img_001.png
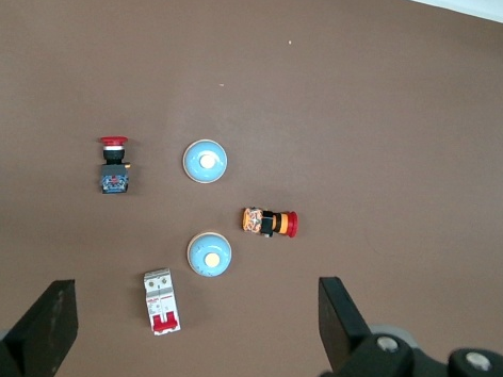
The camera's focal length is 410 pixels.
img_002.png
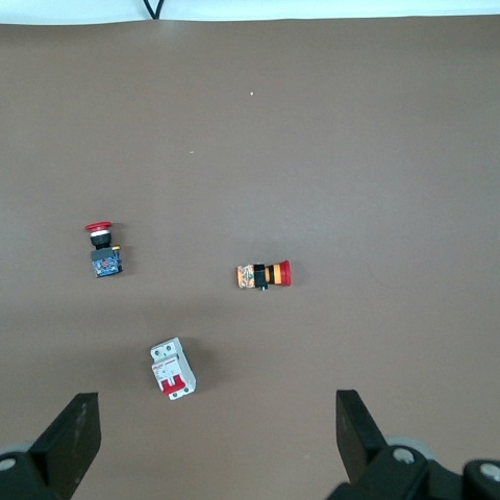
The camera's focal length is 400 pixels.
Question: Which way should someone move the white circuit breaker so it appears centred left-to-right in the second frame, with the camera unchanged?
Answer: Right

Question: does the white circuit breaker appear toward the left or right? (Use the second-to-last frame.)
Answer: Left

